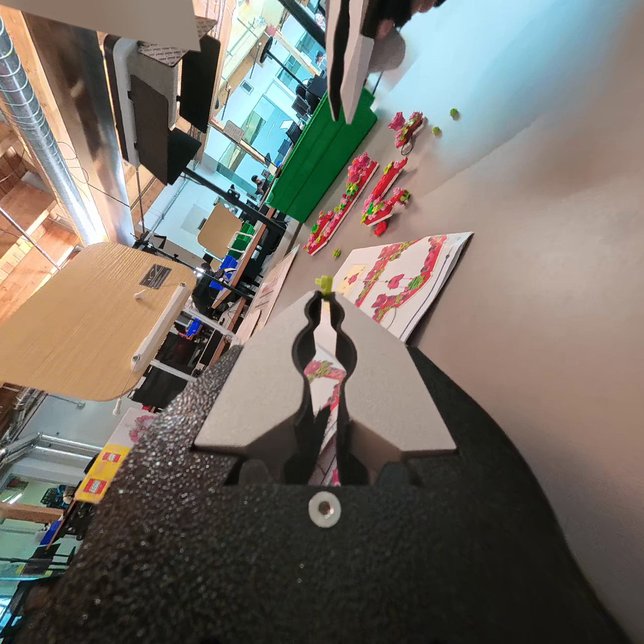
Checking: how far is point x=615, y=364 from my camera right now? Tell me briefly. Close to 9.4 centimeters.
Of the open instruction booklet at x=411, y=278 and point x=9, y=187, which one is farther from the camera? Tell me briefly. I think point x=9, y=187.
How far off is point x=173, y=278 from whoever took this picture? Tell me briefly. The depth is 62.0 centimeters.
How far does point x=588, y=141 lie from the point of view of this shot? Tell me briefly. Around 14.1 centimeters.
